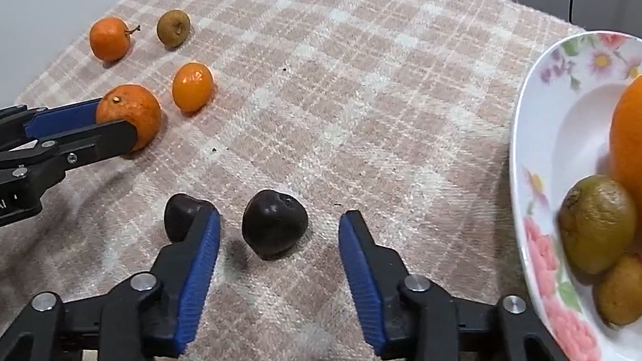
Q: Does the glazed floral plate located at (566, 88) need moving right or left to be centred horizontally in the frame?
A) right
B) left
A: B)
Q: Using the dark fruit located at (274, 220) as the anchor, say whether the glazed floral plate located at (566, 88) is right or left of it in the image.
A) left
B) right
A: B)
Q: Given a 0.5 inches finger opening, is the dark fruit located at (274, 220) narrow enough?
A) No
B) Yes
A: A)
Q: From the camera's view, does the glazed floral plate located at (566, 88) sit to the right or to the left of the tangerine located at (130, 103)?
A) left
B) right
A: B)
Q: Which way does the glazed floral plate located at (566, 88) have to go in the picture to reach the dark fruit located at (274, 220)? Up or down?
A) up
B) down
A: B)
